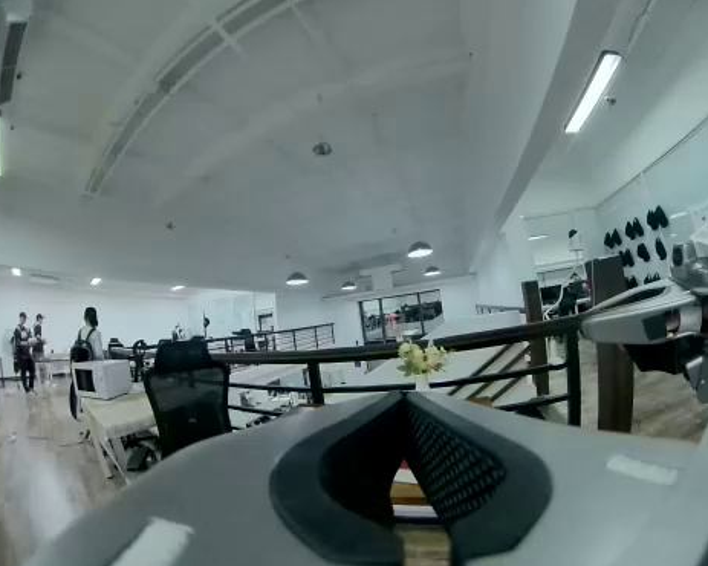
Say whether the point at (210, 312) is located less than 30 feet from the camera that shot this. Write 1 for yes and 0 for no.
1
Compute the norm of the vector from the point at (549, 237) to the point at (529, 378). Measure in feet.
7.7 feet.
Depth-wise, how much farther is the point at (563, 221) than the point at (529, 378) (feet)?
2.4 feet.
